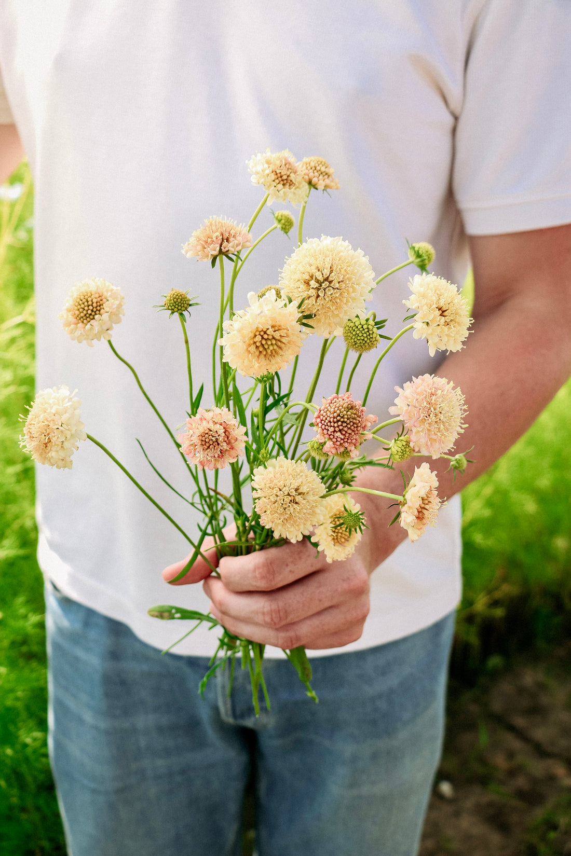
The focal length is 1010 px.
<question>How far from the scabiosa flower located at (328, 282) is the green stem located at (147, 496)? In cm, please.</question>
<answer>21.4</answer>
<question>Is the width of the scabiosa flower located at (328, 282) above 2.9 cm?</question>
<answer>Yes</answer>
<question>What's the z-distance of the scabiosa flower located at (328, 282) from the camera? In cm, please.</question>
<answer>74.0</answer>
